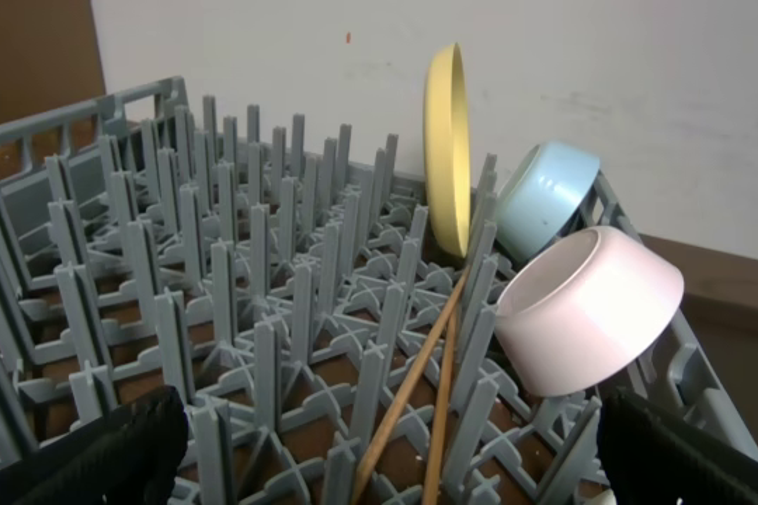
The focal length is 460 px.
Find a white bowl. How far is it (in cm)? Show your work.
Pixel: (590, 300)
Opposite edges: (511, 360), (657, 256)
Apparent size = √((657 − 511)² + (360 − 256)²) = 179 px
Physical size ≈ 10.2 cm
Distance = focal length × physical size / apparent size = 460 × 10.2 / 179 = 26.2 cm
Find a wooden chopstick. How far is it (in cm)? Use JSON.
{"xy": [393, 413], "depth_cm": 25.6}
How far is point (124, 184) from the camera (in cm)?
32.3
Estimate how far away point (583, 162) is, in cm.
38.3
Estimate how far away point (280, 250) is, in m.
0.396
